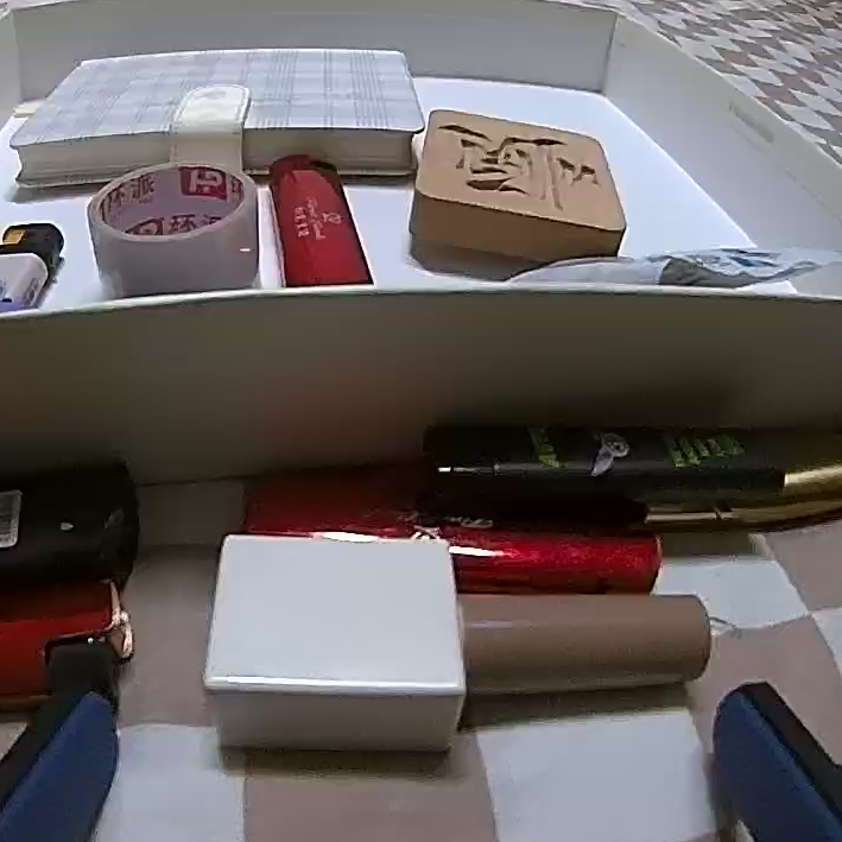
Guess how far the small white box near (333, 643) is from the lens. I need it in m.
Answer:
About 0.107 meters.
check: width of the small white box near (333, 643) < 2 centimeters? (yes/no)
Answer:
No.
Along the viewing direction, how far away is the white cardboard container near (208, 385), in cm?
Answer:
About 12.6 centimeters.
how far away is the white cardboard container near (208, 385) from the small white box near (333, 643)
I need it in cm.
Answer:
About 5.2 centimeters.
